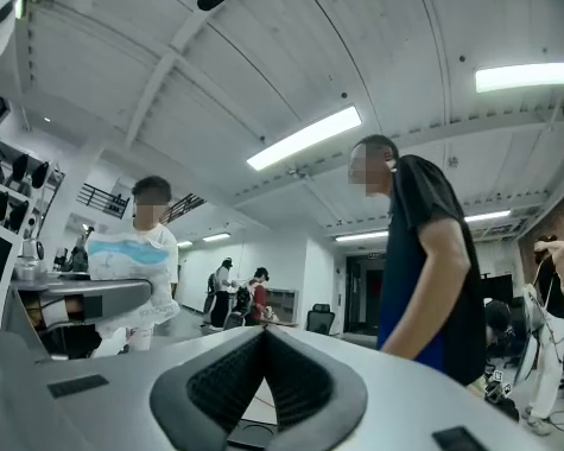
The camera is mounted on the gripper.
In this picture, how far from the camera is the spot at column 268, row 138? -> It's about 78.6 in away.
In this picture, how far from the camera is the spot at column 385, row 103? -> It's about 55.7 in away.
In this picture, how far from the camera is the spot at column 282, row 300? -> It's about 124.4 in away.
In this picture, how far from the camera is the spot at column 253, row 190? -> It's about 115.9 in away.
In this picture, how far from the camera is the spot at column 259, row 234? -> It's about 163.6 in away.
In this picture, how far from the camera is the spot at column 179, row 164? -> It's about 98.0 in away.
